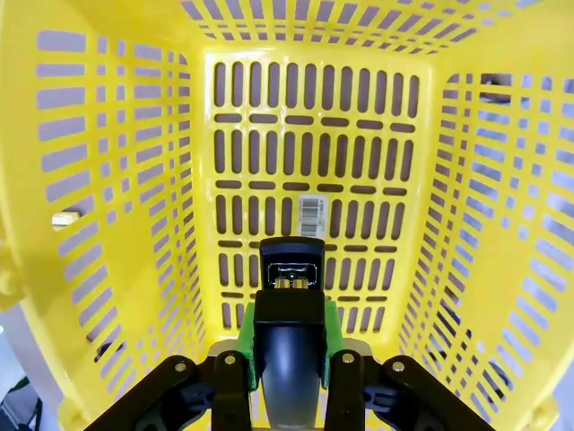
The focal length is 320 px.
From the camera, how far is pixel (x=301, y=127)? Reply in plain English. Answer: 24.2 centimetres.
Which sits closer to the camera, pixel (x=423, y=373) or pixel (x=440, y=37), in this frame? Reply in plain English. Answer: Pixel (x=423, y=373) is nearer.
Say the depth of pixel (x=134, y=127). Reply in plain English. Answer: It's 15.6 centimetres away.
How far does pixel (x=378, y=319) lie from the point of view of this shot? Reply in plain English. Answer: About 30.9 centimetres.
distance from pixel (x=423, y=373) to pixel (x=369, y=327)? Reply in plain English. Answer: Just about 22.7 centimetres.
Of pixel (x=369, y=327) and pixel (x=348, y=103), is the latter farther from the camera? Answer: nope
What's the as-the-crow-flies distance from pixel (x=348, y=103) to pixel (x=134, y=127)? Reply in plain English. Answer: I'd say 15.5 centimetres.
